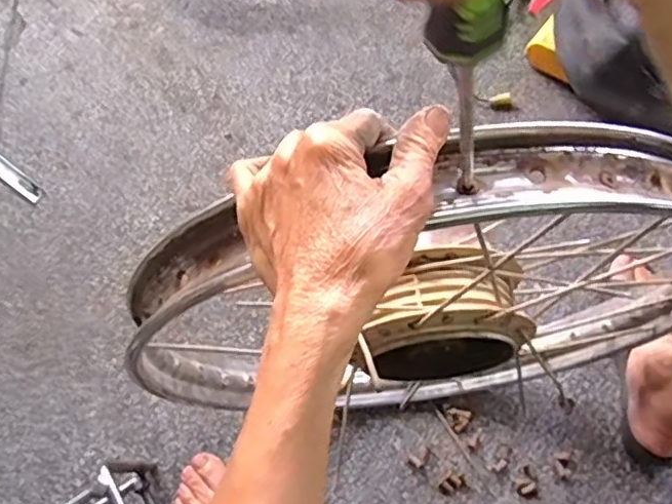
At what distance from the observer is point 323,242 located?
0.267 m

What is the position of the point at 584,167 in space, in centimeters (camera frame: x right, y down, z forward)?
(13.5, -4.6, 33.7)

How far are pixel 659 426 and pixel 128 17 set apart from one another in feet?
2.925

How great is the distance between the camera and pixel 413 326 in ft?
1.505

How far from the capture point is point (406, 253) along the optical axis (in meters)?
0.274

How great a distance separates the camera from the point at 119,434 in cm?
71.4

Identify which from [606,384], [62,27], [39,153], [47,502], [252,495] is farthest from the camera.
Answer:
[62,27]

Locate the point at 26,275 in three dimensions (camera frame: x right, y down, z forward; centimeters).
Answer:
(-38.6, 2.8, 78.2)

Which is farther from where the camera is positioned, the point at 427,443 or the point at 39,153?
the point at 39,153

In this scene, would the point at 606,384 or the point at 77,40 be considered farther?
the point at 77,40

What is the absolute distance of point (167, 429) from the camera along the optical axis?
717 millimetres

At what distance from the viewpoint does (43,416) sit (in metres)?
0.720

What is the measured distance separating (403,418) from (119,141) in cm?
52.4

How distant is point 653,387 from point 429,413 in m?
0.235

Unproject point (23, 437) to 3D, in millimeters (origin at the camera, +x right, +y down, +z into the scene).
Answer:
(-346, 203, 709)

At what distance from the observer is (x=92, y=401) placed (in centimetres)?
72.8

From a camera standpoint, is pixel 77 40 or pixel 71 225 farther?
pixel 77 40

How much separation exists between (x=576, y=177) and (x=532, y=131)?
3.5cm

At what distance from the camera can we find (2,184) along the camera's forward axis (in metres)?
0.825

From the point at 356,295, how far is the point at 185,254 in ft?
0.521

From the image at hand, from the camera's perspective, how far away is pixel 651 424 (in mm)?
655

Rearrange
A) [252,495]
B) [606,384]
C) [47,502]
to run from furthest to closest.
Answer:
[606,384]
[47,502]
[252,495]

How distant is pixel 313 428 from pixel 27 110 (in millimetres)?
805
